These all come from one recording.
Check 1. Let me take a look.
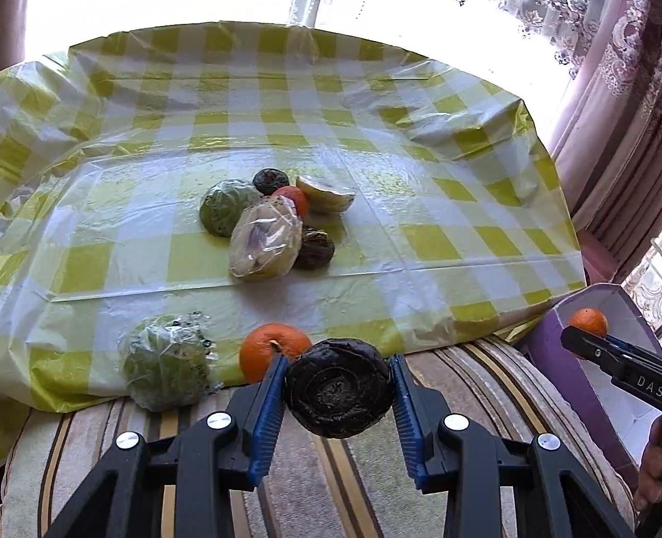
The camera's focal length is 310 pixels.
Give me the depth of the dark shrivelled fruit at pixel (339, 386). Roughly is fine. approximately 0.10 meters
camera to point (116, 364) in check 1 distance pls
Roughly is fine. approximately 0.17 meters
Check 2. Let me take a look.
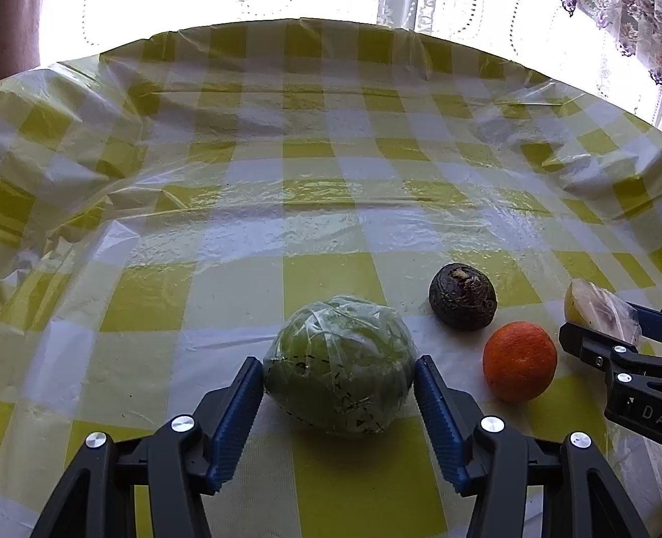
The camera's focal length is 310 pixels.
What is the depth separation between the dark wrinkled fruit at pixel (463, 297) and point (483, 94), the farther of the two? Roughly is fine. approximately 0.27 meters
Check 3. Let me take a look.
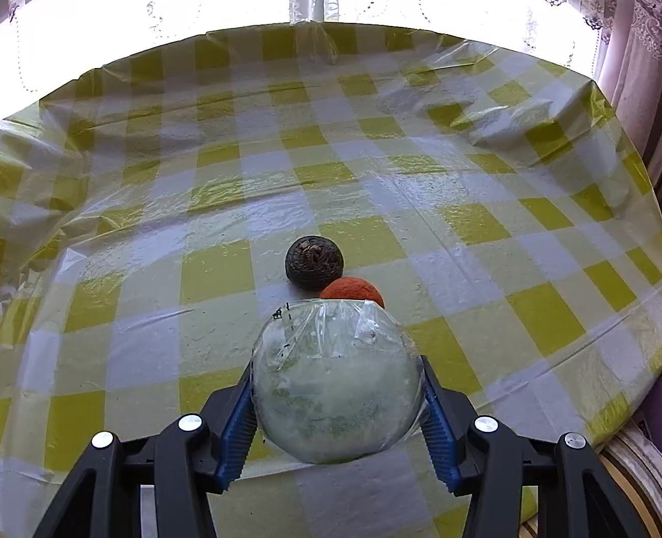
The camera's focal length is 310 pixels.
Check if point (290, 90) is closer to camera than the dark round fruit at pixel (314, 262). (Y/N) N
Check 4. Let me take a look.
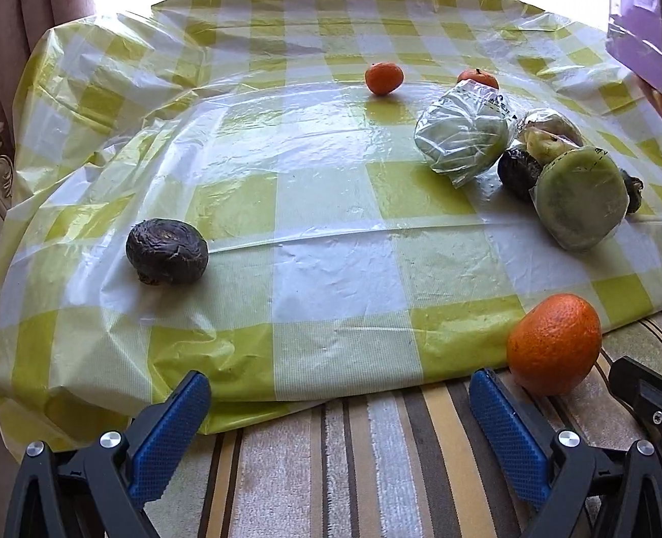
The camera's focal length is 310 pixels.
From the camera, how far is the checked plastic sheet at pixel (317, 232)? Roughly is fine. approximately 0.16 meters
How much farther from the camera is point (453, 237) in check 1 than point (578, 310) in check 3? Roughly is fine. 0.14 meters
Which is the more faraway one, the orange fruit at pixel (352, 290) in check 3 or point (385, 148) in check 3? point (385, 148) in check 3
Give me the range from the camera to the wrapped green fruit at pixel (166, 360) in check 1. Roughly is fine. approximately 0.14 meters
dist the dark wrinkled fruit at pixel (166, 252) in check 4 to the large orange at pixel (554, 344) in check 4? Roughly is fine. approximately 0.15 meters
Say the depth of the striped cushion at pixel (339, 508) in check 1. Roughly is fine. approximately 0.11 meters
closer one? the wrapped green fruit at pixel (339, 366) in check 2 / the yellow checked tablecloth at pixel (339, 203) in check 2 the wrapped green fruit
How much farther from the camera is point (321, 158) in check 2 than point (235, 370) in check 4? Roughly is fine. 0.21 meters
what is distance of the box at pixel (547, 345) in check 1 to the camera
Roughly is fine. approximately 0.28 meters
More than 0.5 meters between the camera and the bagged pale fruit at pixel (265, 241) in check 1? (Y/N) N
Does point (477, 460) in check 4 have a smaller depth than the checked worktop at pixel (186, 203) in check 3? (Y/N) Y
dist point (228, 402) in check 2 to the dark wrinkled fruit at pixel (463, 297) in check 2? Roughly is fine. approximately 0.12 meters
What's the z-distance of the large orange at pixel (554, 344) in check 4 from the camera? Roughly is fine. approximately 0.08 meters
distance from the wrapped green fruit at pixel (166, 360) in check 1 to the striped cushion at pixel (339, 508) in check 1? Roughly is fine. approximately 0.11 meters
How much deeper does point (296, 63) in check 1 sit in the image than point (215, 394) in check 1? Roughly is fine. approximately 0.38 meters
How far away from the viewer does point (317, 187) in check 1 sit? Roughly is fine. approximately 0.28 meters
